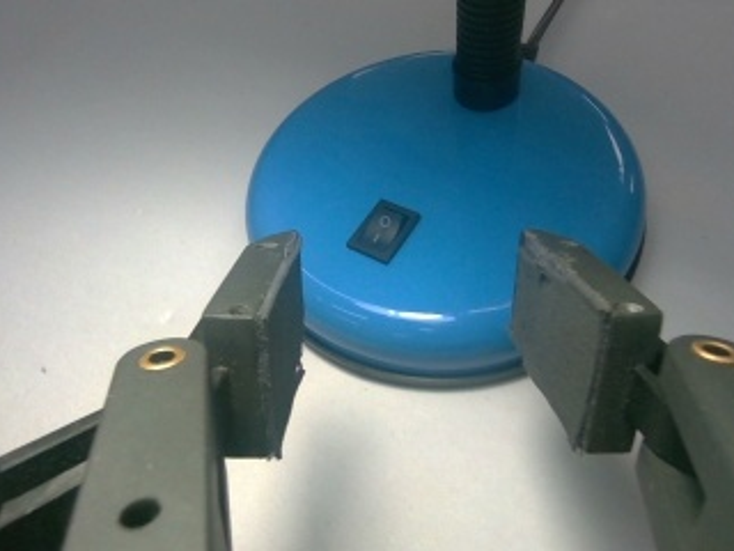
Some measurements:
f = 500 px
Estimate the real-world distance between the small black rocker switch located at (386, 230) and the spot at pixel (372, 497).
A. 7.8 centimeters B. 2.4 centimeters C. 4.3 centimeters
A
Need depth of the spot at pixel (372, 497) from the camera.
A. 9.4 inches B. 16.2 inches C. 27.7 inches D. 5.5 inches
D
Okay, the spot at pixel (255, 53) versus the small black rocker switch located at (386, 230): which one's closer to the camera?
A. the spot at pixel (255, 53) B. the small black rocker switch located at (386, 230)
B
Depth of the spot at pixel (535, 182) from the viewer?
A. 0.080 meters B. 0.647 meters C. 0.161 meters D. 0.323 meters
C
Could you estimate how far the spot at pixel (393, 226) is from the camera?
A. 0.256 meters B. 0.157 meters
B
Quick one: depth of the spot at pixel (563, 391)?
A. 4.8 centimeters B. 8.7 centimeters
B
